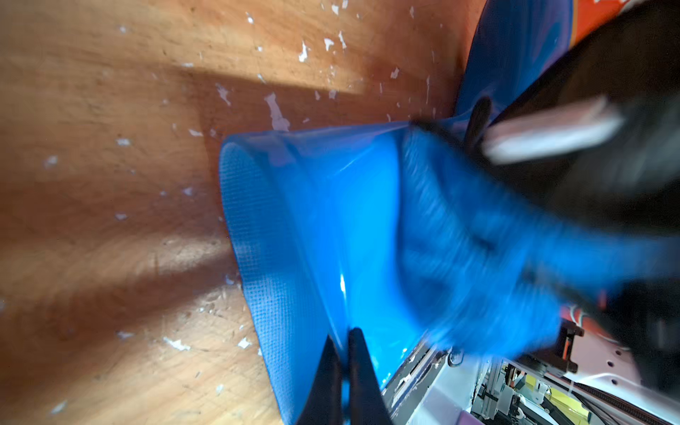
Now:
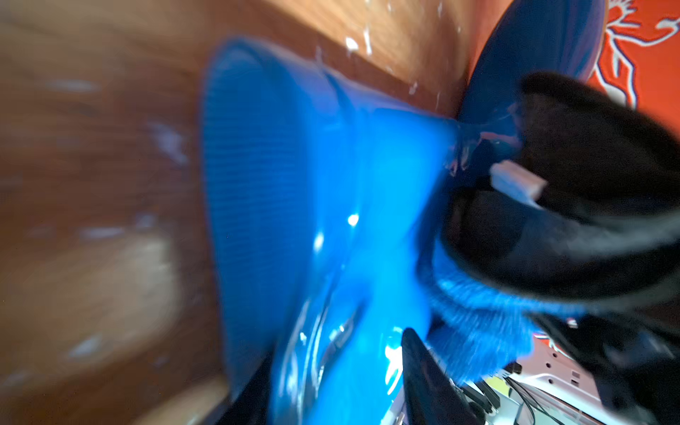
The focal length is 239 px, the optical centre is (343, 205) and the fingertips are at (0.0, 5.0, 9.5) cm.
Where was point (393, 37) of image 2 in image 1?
[364, 35]
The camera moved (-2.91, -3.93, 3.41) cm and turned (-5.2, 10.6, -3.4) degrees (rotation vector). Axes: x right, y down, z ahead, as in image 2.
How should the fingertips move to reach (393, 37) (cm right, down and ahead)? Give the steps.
In image 1: (364, 35)
Lens distortion: small
With the camera's turn undone = (364, 35) rotated by (5.2, -10.6, 3.4) degrees = (331, 1)
Shift in x = 331 - 393 = -62 px
Pixels from centre = 331 - 343 = -12 px
Depth = (focal length * move right - pixels from centre * move ahead) / shift = (239 * (-2.91) - (-12) * 3.41) / (-62) = (-695.49 - (-40.92)) / (-62) = -654.57 / (-62) = 10.6 cm
Right of the camera ~ 2.2 cm
Down from the camera ~ -7.1 cm
From the fingertips = (right, down, depth) - fingertips = (2.2, -7.1, 10.6) - (0.0, 5.0, 9.5) = (2.2, -12.1, 1.1) cm
Between the fingers? no
